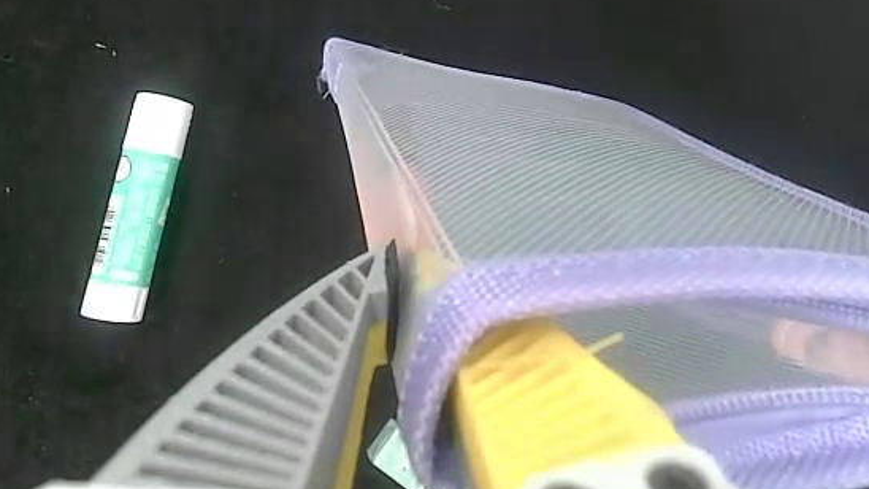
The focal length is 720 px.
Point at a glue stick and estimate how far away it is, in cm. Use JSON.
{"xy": [138, 207], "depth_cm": 26.4}
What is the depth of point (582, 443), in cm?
8.3
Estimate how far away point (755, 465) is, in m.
0.128
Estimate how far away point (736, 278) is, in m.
0.113
